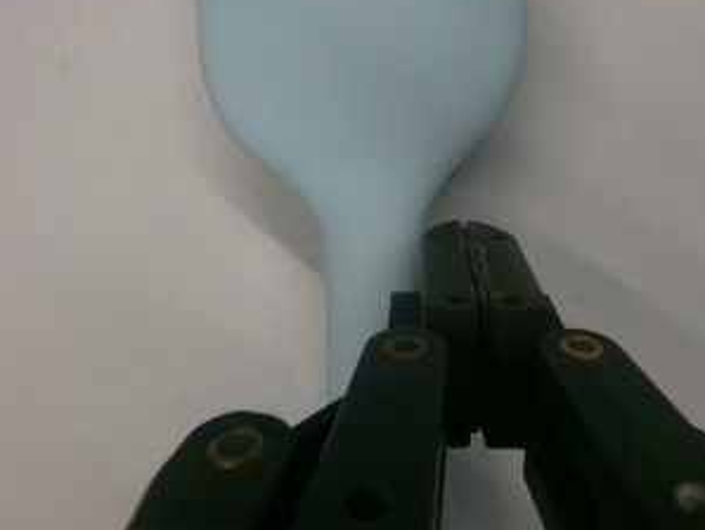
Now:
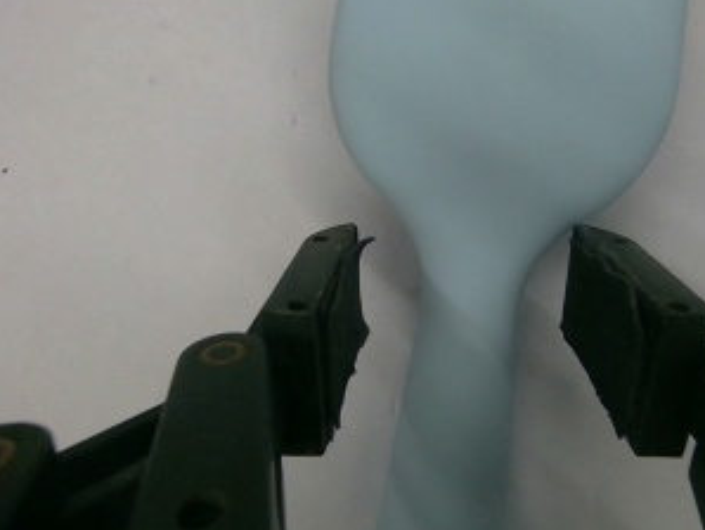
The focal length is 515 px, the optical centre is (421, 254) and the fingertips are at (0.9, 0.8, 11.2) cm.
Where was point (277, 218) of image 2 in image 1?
[191, 194]
